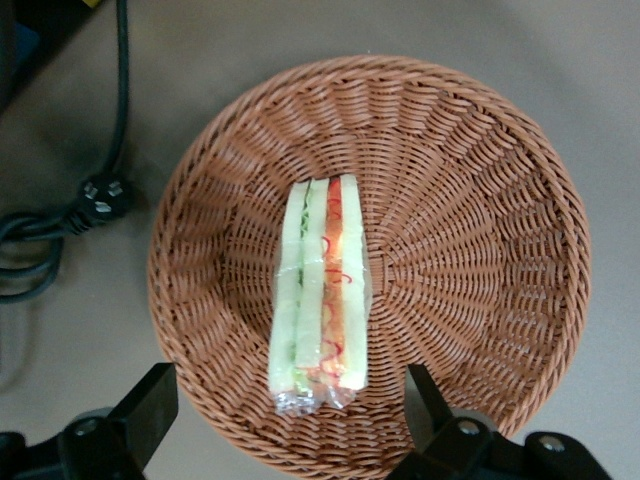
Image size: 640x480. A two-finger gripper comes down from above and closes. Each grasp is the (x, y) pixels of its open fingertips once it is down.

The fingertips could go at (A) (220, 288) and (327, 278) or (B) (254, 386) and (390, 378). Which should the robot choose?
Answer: B

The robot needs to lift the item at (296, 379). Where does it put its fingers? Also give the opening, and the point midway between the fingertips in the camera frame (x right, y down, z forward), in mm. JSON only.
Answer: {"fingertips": [[258, 330], [378, 313]], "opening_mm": 67, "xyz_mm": [-2, 43, 215]}

